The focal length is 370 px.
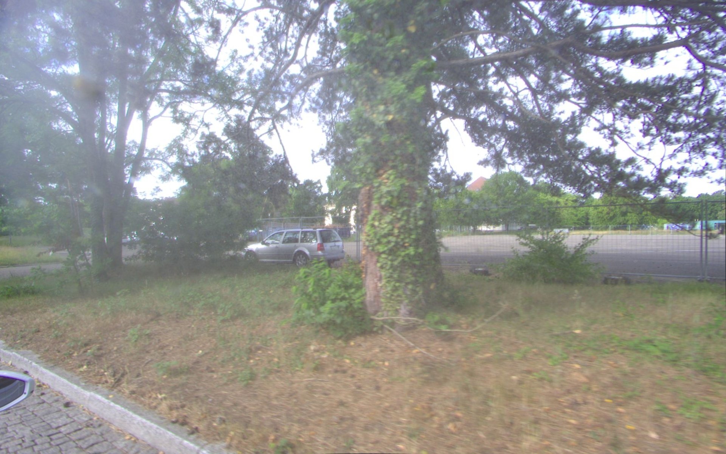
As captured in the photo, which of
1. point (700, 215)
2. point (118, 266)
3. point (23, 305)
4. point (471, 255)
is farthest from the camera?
point (471, 255)

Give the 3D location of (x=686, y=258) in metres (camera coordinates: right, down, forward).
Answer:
(14.36, 1.05, 16.48)

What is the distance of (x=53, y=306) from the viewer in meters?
6.66

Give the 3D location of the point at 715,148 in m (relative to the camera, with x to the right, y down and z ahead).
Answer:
(6.40, -1.49, 6.76)

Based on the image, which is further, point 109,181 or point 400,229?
point 109,181

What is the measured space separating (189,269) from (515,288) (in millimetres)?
9270

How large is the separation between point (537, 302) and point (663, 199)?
4994 mm

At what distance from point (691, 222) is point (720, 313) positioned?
4.34 m

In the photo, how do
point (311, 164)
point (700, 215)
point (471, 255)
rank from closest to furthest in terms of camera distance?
1. point (700, 215)
2. point (311, 164)
3. point (471, 255)

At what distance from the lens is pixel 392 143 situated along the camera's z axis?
149 inches

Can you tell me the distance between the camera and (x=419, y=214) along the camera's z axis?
12.7 feet

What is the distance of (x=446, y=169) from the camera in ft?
37.0

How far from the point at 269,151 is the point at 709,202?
1109cm

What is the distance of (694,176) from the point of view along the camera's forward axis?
286 inches

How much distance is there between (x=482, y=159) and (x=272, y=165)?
7059 mm

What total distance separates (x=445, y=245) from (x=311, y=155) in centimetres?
936

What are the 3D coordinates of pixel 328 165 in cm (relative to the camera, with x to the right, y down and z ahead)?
(-127, -237, 1339)

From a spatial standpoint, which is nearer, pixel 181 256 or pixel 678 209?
pixel 678 209

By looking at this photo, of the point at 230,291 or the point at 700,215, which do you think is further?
the point at 700,215

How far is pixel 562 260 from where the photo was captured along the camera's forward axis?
897 cm

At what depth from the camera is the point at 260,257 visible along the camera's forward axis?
532 inches

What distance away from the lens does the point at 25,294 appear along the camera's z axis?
7617 millimetres

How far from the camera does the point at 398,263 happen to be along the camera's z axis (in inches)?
155
